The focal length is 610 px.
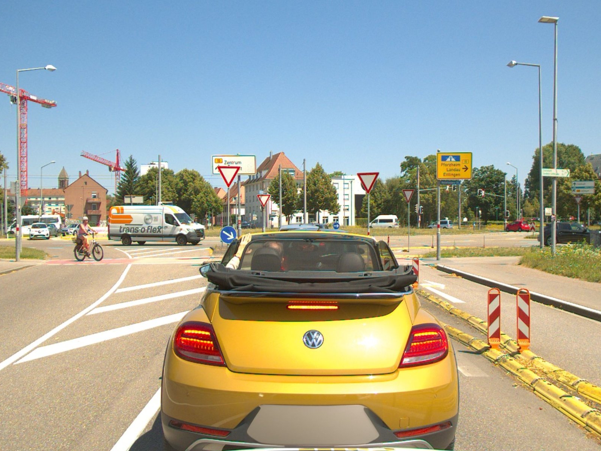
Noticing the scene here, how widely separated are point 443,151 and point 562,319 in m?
16.6

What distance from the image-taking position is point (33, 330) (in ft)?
30.5

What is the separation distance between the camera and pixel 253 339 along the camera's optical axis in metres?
3.31

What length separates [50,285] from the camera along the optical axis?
1633 cm

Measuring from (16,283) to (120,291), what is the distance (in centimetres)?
514

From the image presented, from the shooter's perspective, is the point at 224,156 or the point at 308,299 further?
the point at 224,156

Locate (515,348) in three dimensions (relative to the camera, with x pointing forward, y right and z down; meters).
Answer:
(7.42, 2.64, 1.44)

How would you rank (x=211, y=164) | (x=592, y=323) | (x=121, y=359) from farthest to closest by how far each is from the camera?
(x=211, y=164) → (x=592, y=323) → (x=121, y=359)

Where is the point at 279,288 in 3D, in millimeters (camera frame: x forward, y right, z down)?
(3609, -127, 353)

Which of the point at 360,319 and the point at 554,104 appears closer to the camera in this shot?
the point at 360,319

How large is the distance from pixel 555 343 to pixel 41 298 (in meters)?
10.4

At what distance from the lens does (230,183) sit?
2139 centimetres

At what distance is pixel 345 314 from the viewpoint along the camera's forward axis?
11.2 feet

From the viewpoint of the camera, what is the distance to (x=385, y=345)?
330 cm

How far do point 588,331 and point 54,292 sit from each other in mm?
11561

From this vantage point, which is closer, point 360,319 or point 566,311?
point 360,319

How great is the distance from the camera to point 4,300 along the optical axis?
13418mm

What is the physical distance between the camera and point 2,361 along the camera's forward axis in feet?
23.5

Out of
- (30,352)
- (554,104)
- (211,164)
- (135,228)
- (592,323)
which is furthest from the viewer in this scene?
(135,228)

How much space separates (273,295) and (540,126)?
3254 centimetres

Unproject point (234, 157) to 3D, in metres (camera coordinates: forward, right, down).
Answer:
(25.46, -2.76, -2.70)

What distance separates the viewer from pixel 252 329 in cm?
334

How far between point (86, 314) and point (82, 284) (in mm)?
5971
